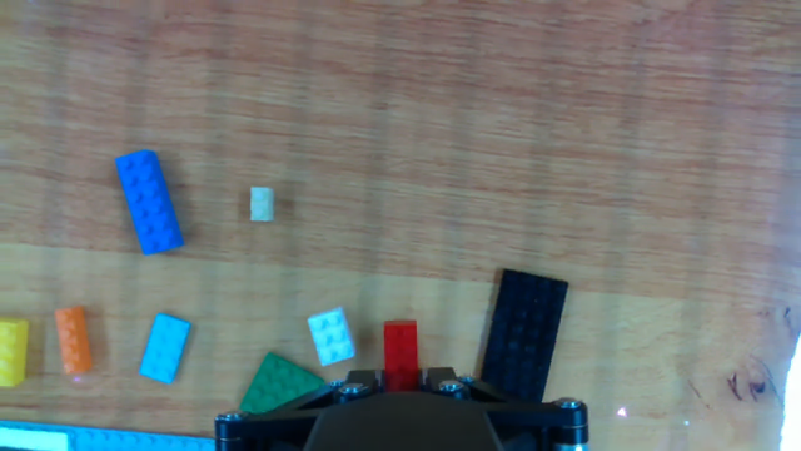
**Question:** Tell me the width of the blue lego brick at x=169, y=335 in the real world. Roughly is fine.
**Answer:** 17 millimeters wide.

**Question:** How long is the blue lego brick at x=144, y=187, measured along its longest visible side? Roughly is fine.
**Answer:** It's 48 millimeters long.

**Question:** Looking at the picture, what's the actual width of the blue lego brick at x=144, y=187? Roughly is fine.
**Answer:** I'd put it at 18 millimeters.

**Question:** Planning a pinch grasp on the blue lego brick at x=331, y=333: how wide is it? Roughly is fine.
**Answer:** My estimate is 16 millimeters.

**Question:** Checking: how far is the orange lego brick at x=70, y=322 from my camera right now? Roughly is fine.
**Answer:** Maybe 278 millimeters.

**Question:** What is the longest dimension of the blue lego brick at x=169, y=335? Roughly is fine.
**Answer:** It comes to about 32 millimeters.

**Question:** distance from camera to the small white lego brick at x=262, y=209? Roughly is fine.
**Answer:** Roughly 270 millimeters.

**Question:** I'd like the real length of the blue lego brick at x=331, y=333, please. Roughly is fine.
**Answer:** Estimated 24 millimeters.

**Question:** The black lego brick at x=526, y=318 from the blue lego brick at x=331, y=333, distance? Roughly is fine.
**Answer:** About 96 millimeters.

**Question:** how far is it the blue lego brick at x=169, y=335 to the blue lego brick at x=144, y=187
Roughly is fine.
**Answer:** About 73 millimeters, straight-line.

